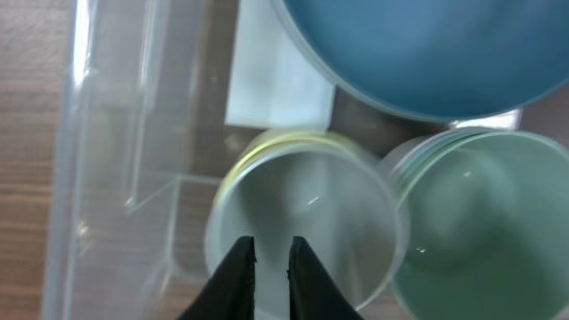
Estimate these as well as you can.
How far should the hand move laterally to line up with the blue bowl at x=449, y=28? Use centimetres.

11.5cm to the right

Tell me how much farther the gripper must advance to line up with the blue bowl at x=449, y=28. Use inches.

Approx. 6.3in

